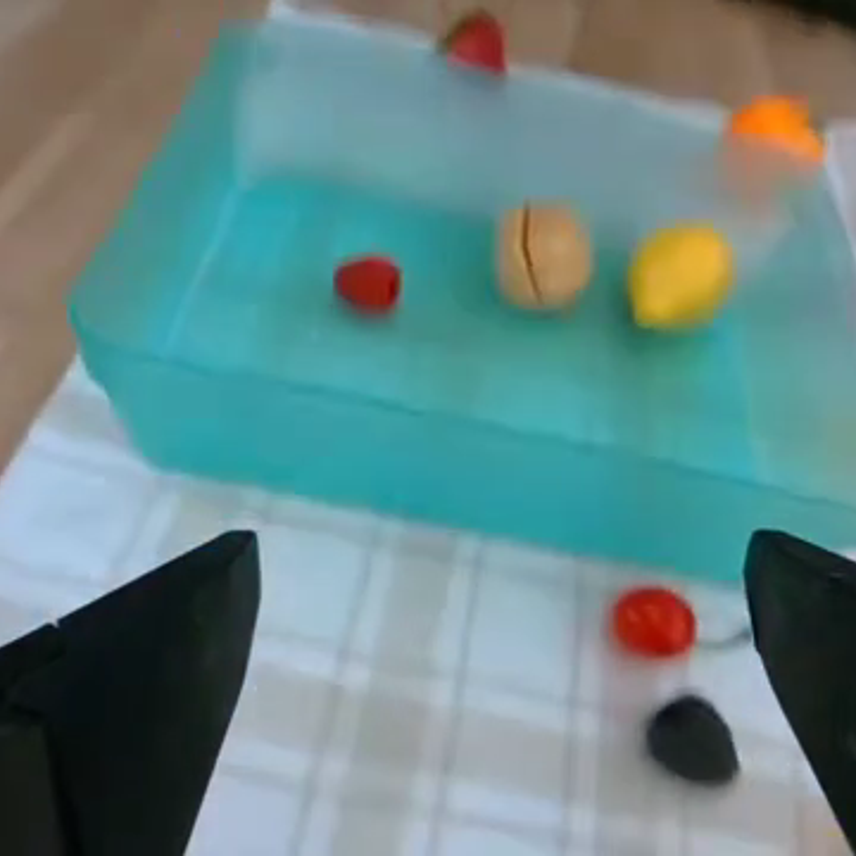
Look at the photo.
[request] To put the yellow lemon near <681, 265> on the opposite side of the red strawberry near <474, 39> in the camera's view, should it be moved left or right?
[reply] left
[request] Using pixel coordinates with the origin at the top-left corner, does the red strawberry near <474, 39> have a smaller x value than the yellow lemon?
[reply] yes
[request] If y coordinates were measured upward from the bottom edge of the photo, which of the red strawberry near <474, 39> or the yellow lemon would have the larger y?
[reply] the red strawberry
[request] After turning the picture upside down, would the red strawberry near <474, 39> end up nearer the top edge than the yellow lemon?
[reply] no
